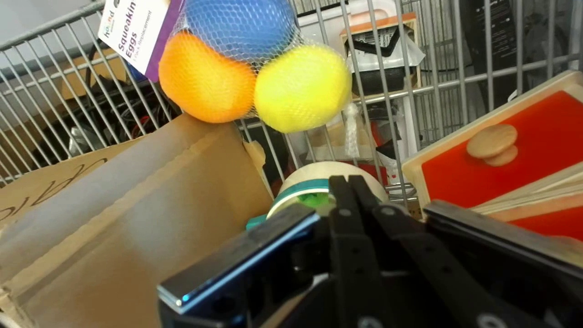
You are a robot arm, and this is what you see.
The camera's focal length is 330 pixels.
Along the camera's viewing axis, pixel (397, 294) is 0.088 m out.
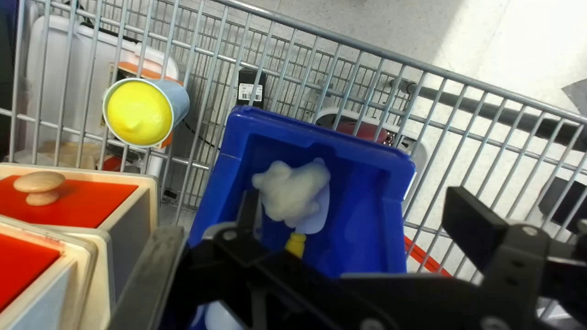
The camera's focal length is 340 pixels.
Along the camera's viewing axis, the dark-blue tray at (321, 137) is 0.249 m out.
